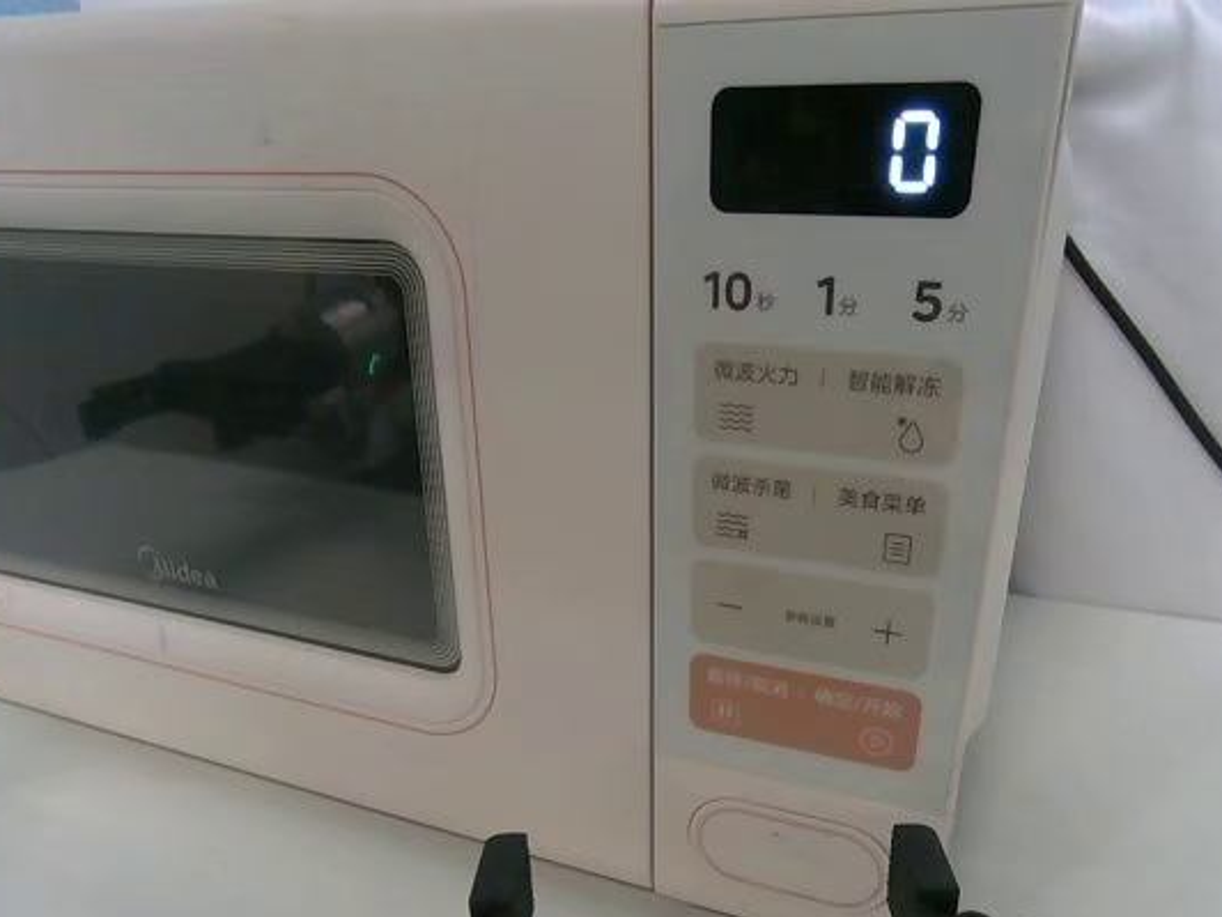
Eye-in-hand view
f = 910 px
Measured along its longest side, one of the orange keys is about 6 cm.
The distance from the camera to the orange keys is 23 cm.
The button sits 25 cm from the camera.
